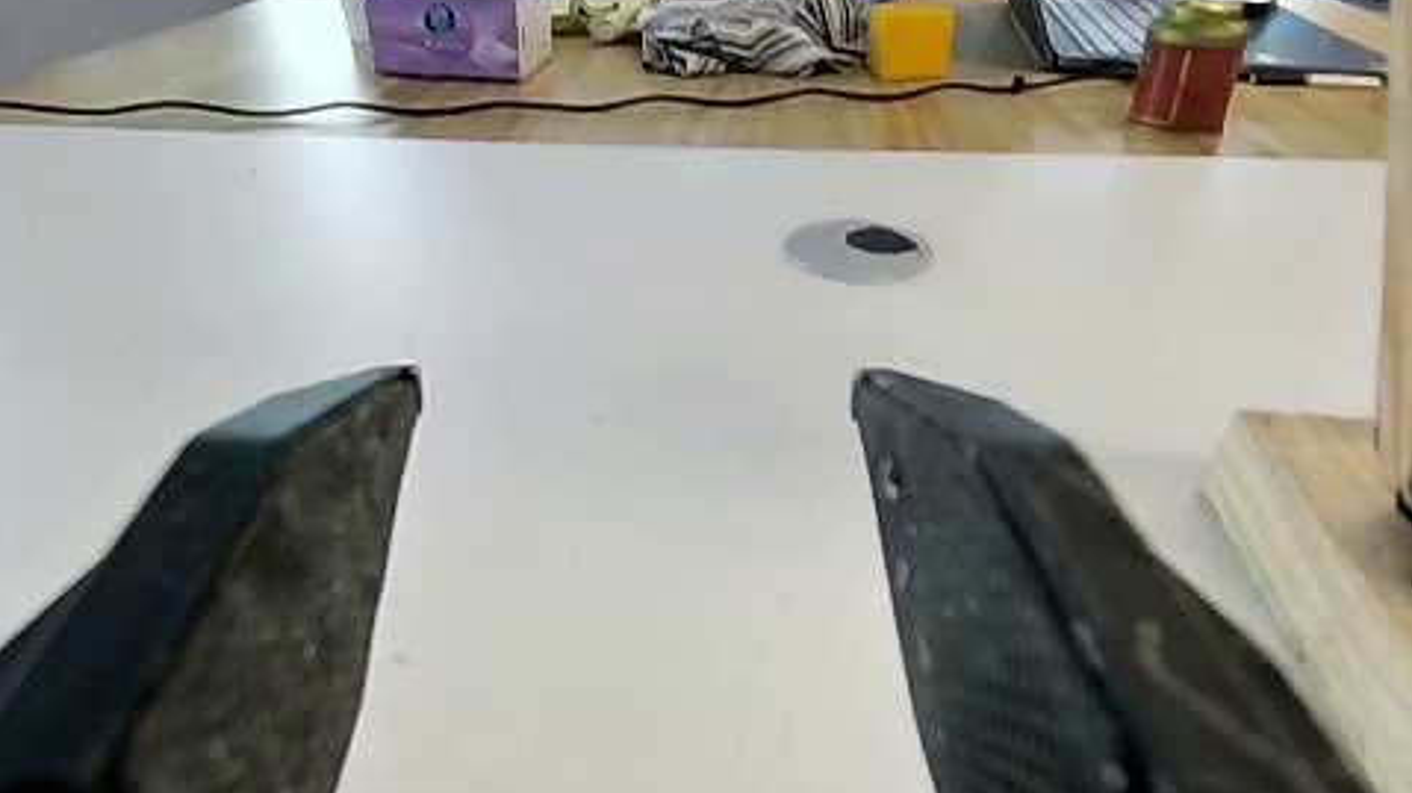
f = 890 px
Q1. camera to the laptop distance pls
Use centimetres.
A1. about 72.1cm

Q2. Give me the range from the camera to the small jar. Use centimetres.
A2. about 50.1cm

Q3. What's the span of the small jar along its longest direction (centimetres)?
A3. about 7.3cm

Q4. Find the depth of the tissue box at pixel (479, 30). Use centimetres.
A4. about 67.9cm

